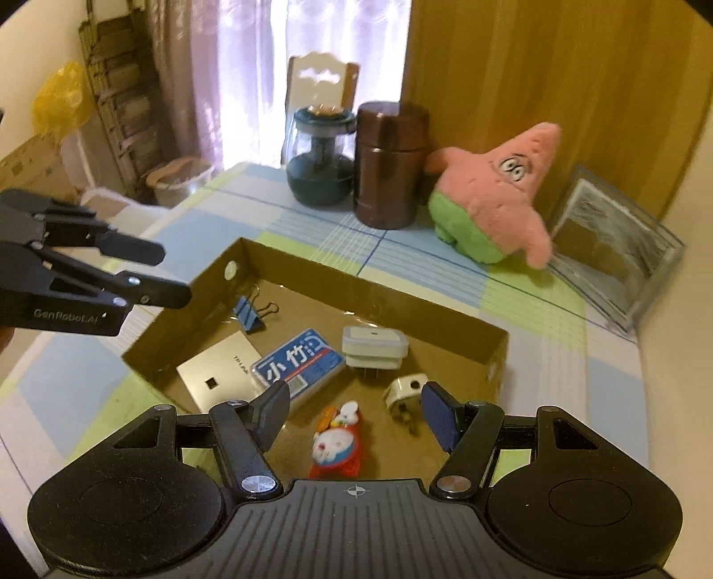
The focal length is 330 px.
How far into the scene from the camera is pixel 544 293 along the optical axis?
45.8 cm

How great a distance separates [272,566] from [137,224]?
1.232 metres

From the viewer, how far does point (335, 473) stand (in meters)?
0.253

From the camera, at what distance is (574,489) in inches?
1.91

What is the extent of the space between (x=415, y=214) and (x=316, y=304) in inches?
9.78

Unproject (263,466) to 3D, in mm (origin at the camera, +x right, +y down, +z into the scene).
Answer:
(-20, 34, 64)

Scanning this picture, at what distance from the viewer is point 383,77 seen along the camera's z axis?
1165 millimetres

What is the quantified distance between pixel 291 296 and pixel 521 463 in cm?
33.1

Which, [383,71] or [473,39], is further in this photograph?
[383,71]

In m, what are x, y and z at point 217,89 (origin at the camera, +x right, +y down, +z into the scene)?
(-0.758, -1.198, 1.423)

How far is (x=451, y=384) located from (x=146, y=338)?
1.087 ft

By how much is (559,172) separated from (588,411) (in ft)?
1.220

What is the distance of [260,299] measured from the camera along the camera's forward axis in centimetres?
41.6

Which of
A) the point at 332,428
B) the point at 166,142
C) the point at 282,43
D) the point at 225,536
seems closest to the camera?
the point at 225,536

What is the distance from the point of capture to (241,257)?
414 millimetres

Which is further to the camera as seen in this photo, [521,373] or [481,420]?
[521,373]

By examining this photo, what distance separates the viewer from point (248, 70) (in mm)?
1292

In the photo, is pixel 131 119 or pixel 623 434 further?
pixel 131 119

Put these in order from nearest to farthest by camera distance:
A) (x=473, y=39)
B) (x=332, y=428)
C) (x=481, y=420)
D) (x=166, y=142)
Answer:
(x=481, y=420)
(x=332, y=428)
(x=473, y=39)
(x=166, y=142)

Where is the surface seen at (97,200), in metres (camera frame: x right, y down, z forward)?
(-1.151, -0.483, 1.102)

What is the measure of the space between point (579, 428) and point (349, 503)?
0.064m

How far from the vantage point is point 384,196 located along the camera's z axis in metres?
0.498

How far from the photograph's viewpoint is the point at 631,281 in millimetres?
384
